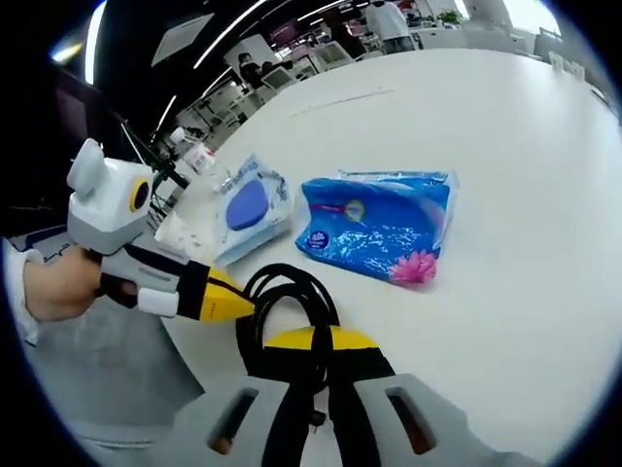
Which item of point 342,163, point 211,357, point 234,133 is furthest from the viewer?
point 234,133

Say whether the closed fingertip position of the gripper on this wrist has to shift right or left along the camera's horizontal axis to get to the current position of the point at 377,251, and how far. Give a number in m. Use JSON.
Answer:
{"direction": "right", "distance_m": 0.033}

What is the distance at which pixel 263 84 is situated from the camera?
2.380 meters

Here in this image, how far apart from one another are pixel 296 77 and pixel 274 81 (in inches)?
13.28

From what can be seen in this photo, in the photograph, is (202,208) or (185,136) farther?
(202,208)

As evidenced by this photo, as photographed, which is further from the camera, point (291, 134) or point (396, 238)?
point (291, 134)

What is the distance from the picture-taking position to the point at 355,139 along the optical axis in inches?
10.61

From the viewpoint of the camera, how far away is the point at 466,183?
0.149 m

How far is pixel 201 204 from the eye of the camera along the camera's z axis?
44.0cm

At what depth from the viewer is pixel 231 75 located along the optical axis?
3.815 meters

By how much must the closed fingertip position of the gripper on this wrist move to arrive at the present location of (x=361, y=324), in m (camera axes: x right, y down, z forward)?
(0.018, 0.007, 0.006)

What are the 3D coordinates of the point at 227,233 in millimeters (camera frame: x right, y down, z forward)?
(-133, -5, 273)

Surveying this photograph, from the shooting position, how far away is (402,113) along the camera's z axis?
0.258 metres

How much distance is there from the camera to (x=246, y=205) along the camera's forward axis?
0.286m

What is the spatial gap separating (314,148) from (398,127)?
0.452 feet

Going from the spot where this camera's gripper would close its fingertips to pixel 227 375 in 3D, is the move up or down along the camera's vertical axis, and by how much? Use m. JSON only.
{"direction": "down", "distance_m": 0.083}

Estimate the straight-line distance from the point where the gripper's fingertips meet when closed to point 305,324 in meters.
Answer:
0.037

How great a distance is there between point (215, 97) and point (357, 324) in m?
6.055

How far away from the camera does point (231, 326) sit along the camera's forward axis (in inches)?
7.34

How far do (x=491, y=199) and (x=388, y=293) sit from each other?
12.3 cm

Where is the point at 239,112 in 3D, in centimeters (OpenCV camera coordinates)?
(-182.4, -280.1, 373.7)

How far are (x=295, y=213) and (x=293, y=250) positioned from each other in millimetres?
52

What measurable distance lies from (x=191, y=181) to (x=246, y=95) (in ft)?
12.701

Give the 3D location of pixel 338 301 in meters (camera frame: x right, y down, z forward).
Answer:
(0.014, 0.050, 0.152)

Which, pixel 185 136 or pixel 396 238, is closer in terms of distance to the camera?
pixel 396 238

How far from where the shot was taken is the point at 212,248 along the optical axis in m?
0.291

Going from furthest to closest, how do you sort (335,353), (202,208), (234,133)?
(234,133)
(202,208)
(335,353)
